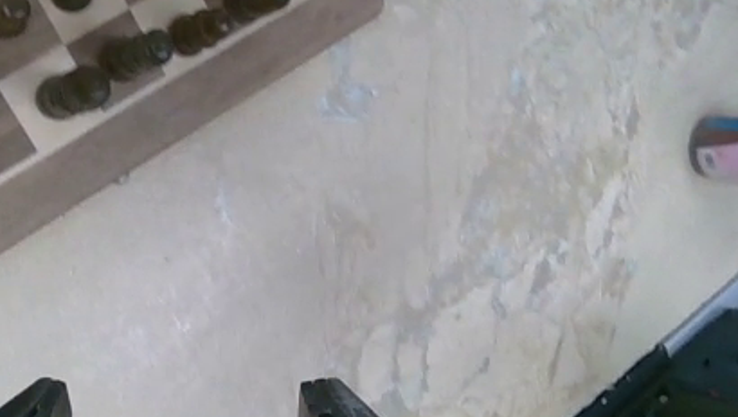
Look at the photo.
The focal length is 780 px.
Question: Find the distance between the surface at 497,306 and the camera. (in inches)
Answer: 18 inches

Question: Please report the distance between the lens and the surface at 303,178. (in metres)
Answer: 0.38 metres

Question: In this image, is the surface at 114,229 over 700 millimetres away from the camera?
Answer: no

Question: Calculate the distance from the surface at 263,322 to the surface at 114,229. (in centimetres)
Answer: 9 centimetres

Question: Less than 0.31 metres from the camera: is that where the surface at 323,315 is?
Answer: no

